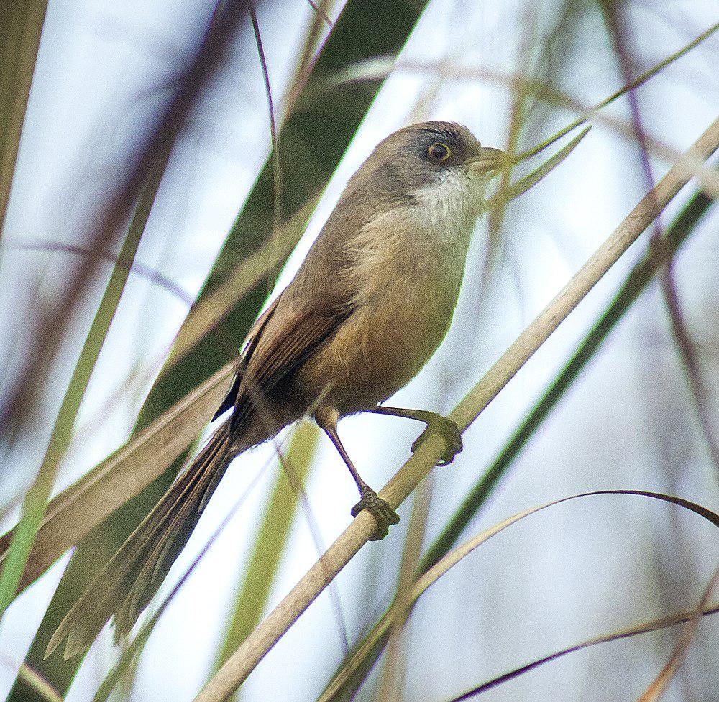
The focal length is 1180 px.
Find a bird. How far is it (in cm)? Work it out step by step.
Pixel: (326, 347)
Edges: (71, 656), (481, 146)
Apparent size = √((481 - 71)² + (656 - 146)²) = 654 px
Actual size ≈ 15.5 cm
Distance from the camera = focal length · actual size / apparent size = 1180 · 15.5 / 654 = 28.0 cm
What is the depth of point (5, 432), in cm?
17.0
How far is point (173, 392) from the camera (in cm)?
20.4
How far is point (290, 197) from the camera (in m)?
0.206
